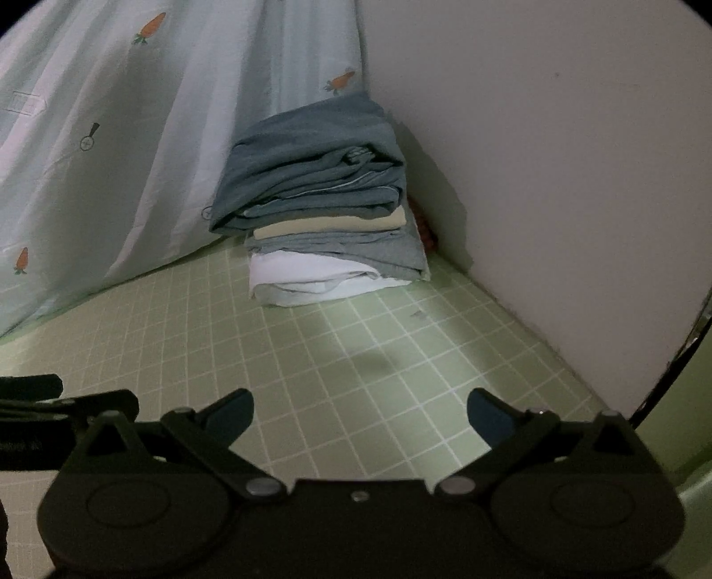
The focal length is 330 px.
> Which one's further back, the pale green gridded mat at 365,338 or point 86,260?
Point 86,260
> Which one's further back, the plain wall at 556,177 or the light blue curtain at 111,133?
The light blue curtain
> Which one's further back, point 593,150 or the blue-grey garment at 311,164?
The blue-grey garment at 311,164
